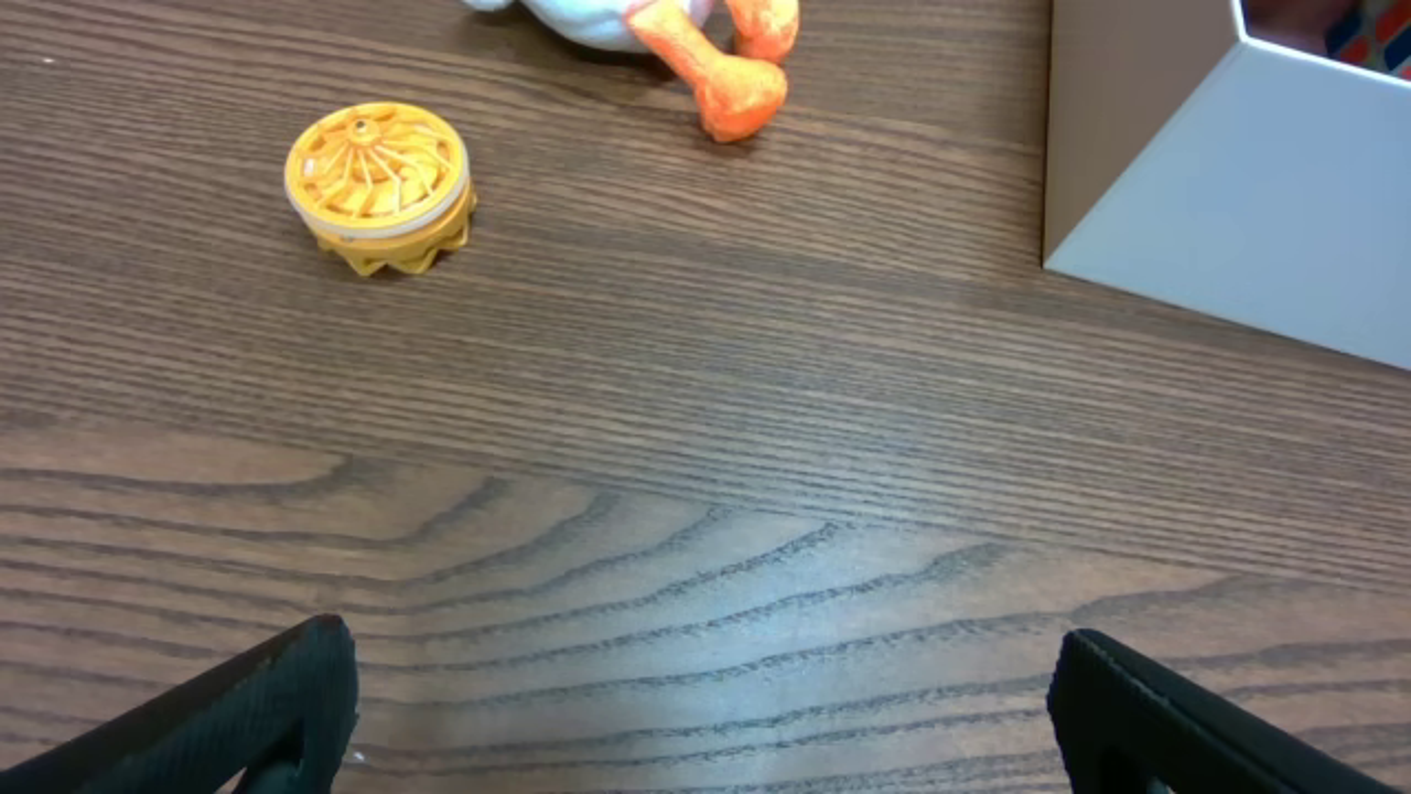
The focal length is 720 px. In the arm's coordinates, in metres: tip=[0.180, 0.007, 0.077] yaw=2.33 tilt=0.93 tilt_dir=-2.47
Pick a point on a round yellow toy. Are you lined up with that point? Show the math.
Round yellow toy: pixel (380, 188)
Going straight down, the gripper lands at: (658, 700)
Error right in the image ≈ -0.086 m
Error up in the image ≈ 0.130 m
Image right, in the arm's axes = (cos(yaw), sin(yaw)) = (cos(2.33), sin(2.33)) = (-0.688, 0.725)
Image up, in the arm's axes = (-sin(yaw), cos(yaw)) = (-0.725, -0.688)
Move = error right · image right + error up · image up = -0.086 · (-0.688, 0.725) + 0.130 · (-0.725, -0.688) = (-0.035, -0.152) m
Goal = tip + move = (0.180, 0.007) + (-0.035, -0.152) = (0.145, -0.145) m
Length of the move = √((-0.035)² + (-0.152)²) = 0.156 m
Lined up (within 0.02 m)? 0.156 ≥ 0.02, so no
